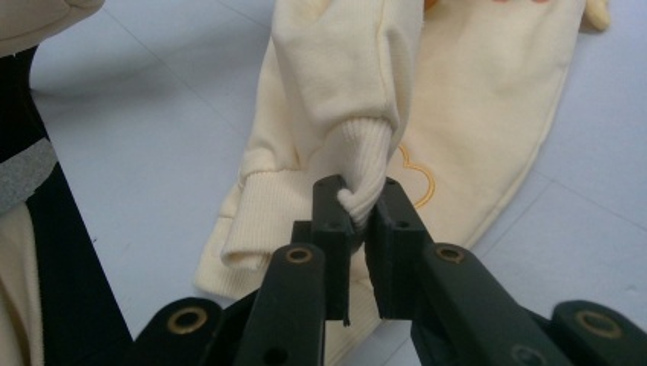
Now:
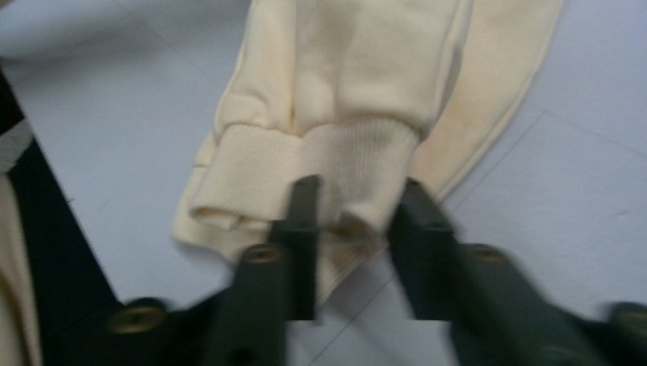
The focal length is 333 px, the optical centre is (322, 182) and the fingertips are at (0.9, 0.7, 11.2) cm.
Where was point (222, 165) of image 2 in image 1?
[245, 211]
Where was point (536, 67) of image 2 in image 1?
[542, 138]
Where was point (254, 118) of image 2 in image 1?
[266, 165]
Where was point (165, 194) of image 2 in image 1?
[187, 241]
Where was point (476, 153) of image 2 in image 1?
[487, 219]
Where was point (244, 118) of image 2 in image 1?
[259, 167]
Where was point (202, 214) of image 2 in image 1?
[233, 259]
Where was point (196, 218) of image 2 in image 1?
[227, 264]
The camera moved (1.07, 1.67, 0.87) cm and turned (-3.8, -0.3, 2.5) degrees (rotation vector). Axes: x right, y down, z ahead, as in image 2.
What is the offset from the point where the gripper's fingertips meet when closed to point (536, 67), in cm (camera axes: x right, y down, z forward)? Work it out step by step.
Match in image 1: (542, 138)
Lens distortion: small
Corrected for the turn = (542, 138) rotated by (3.8, 0.3, -2.5) degrees = (545, 105)
Disparity in y = 105 - 67 = 38 px
Pixels from centre = 105 - 182 = -77 px
Depth = (focal length * move down - pixels from centre * move ahead) / disparity = (333 * 1.67 - (-77) * 0.87) / 38 = (556.11 - (-66.99)) / 38 = 623.1 / 38 = 16.4 cm
Right of the camera = (x - centre x) * depth / focal length = (536 - 322) * 16.4 / 333 = 10.5 cm
Down from the camera = (y - centre y) * depth / focal length = (67 - 182) * 16.4 / 333 = -5.7 cm
From the fingertips = (right, down, depth) - fingertips = (10.5, -5.7, 16.4) - (0.9, 0.7, 11.2) = (9.6, -6.4, 5.2) cm
Between the fingers? no
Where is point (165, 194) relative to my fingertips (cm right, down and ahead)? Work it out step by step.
Match in image 1: (187, 241)
Lens distortion: small
Corrected for the turn = (187, 241) rotated by (3.8, 0.3, -2.5) degrees = (193, 224)
Disparity in y = 224 - 194 = 30 px
Pixels from centre = 224 - 182 = 42 px
Depth = (focal length * move down - pixels from centre * move ahead) / disparity = (333 * 1.67 - 42 * 0.87) / 30 = (556.11 - 36.54) / 30 = 519.57 / 30 = 17.3 cm
Right of the camera = (x - centre x) * depth / focal length = (165 - 322) * 17.3 / 333 = -8.2 cm
Down from the camera = (y - centre y) * depth / focal length = (194 - 182) * 17.3 / 333 = 0.6 cm
From the fingertips = (right, down, depth) - fingertips = (-8.2, 0.6, 17.3) - (0.9, 0.7, 11.2) = (-9.1, -0.1, 6.1) cm
Between the fingers? no
